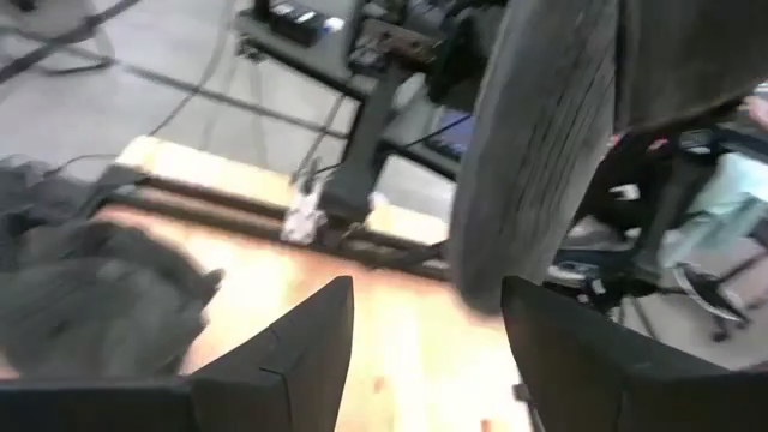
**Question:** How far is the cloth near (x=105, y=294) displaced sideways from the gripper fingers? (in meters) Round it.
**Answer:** left 0.27 meters

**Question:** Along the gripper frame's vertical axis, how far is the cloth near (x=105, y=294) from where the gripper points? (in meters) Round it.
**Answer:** down 0.13 meters

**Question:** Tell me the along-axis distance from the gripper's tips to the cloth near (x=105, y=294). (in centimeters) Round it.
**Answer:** 21 centimeters

